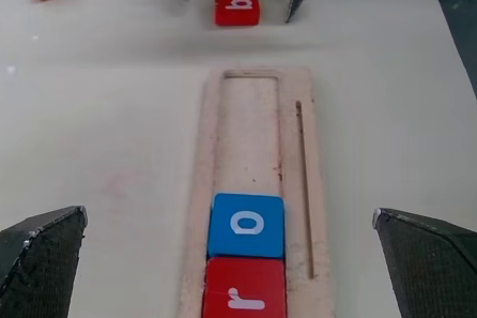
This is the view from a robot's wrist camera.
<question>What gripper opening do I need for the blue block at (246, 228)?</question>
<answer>Width-wise, the blue block at (246, 228) comes in at 3.1 centimetres.</answer>
